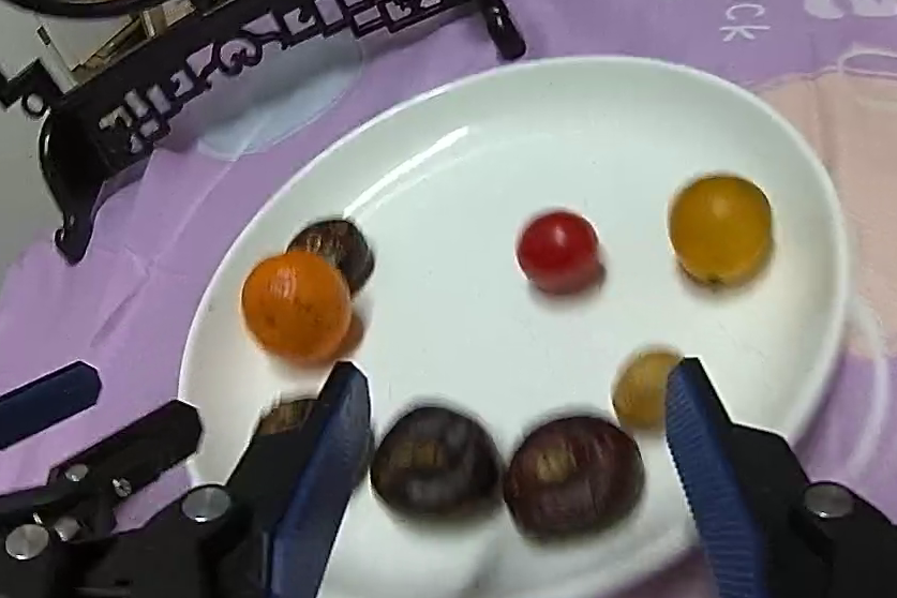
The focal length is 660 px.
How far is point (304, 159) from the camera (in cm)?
40.3
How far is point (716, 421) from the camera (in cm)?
9.7
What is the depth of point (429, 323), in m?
0.259
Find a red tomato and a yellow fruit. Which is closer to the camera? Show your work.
Red tomato: pixel (559, 247), depth ≈ 23.5 cm
Yellow fruit: pixel (719, 228), depth ≈ 20.7 cm
Depths: 20.7 < 23.5
Closer to the camera: yellow fruit
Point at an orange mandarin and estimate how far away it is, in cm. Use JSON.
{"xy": [297, 305], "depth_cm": 23.6}
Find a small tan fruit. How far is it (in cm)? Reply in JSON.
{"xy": [646, 389], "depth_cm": 18.1}
